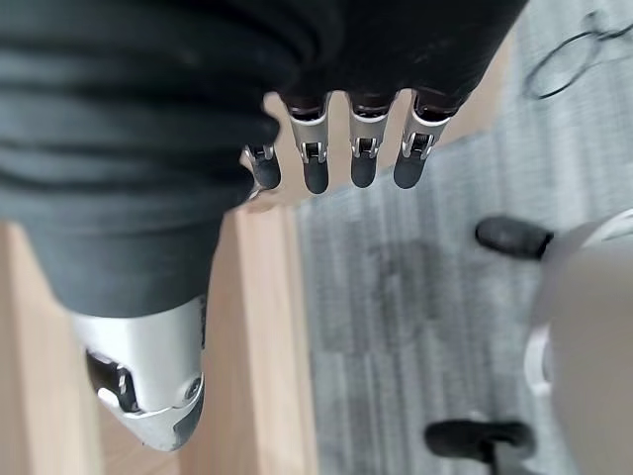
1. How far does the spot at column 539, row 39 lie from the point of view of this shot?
54.7 centimeters.
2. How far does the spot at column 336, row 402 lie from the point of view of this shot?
69.5 centimeters.
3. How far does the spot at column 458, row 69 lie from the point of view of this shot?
8.4 centimeters.
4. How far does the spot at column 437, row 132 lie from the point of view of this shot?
14.4 centimeters.
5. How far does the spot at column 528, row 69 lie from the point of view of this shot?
55.5 centimeters.
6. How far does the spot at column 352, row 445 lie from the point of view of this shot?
67.6 centimeters.
